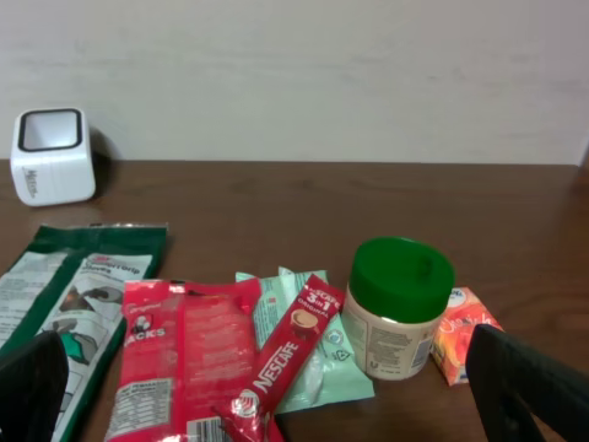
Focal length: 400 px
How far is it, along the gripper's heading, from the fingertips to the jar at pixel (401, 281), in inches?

5.5in.

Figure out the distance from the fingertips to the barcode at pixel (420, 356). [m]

0.217m.

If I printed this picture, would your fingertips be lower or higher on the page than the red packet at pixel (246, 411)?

Higher.

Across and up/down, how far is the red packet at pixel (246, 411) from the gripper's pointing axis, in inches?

Left: 0.3in, down: 4.8in.

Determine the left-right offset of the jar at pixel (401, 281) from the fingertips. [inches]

Right: 3.5in.

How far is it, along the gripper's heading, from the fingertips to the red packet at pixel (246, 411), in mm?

88mm.

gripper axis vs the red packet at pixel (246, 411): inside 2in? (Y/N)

N.

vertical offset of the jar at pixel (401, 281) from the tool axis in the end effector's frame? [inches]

Down: 2.7in.

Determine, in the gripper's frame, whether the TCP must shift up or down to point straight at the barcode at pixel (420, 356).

Down.

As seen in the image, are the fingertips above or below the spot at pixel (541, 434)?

Above.

